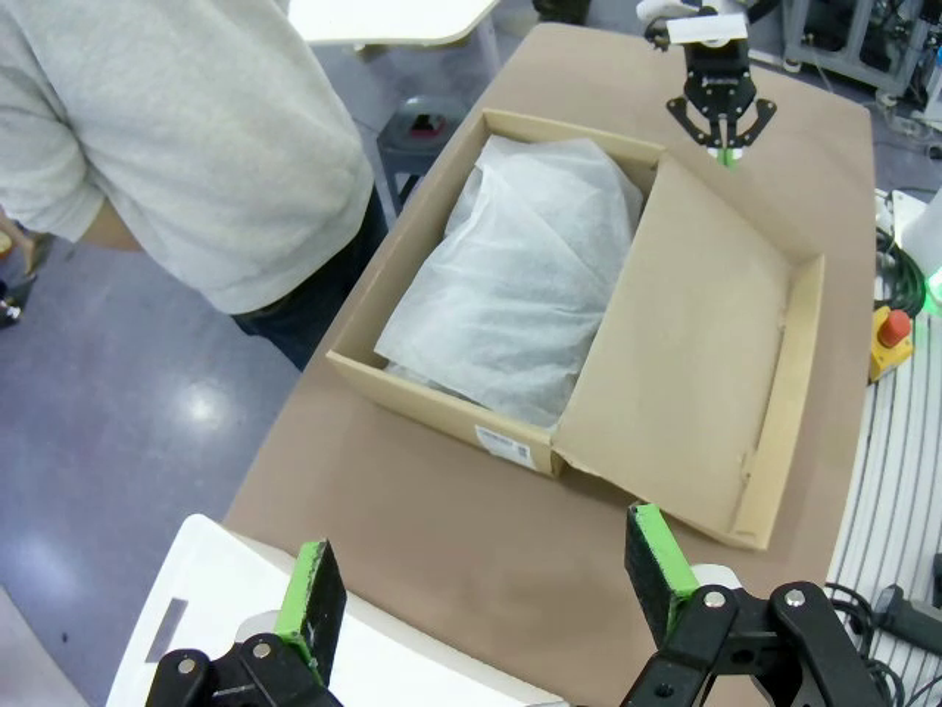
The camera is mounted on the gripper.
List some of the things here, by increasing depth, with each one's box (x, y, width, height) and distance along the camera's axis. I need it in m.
- open cardboard box: [327, 110, 497, 439]; 0.445 m
- white tissue paper: [375, 136, 268, 291]; 0.454 m
- white table: [107, 516, 451, 191]; 0.486 m
- red emergency stop button: [877, 309, 34, 39]; 0.512 m
- dark plastic stool: [377, 96, 91, 118]; 1.411 m

